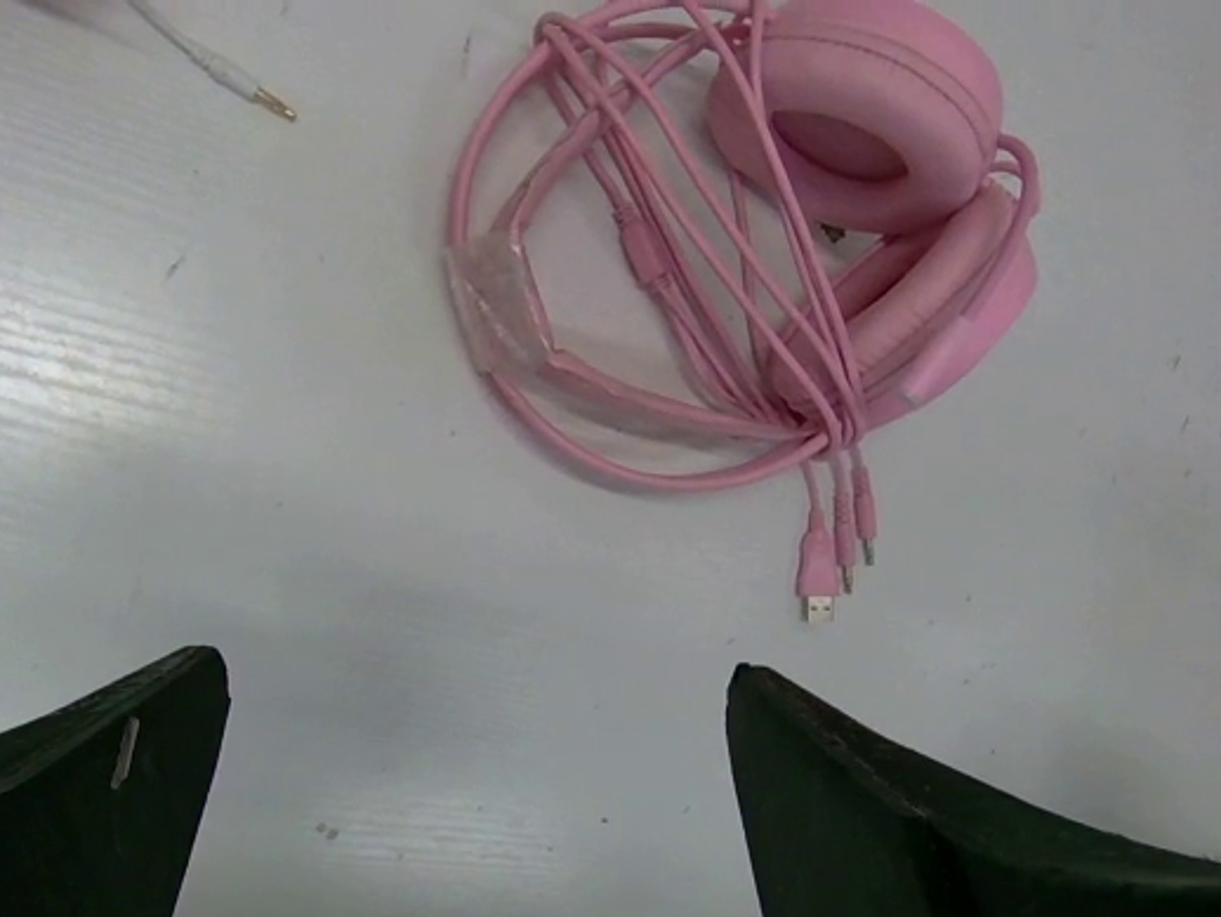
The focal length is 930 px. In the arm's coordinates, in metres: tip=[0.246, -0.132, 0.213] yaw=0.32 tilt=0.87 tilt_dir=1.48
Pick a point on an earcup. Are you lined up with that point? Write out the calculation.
Earcup: pixel (882, 100)
Spot straight below the gripper: (255, 567)
Error right in the picture: about 0.189 m
Error up in the picture: about 0.157 m
Picture right, in the arm's axes = (cos(yaw), sin(yaw)) = (cos(0.32), sin(0.32)) = (0.949, 0.315)
Picture up, in the arm's axes = (-sin(yaw), cos(yaw)) = (-0.315, 0.949)
Move = error right * picture right + error up * picture up = 0.189 * (0.949, 0.315) + 0.157 * (-0.315, 0.949) = (0.130, 0.209) m
New position = tip + move = (0.246, -0.132) + (0.130, 0.209) = (0.376, 0.077) m
Length of the move = sqrt(0.130^2 + 0.209^2) = 0.246 m
Lined up (within 0.02 m)? 0.246 >= 0.02, so no
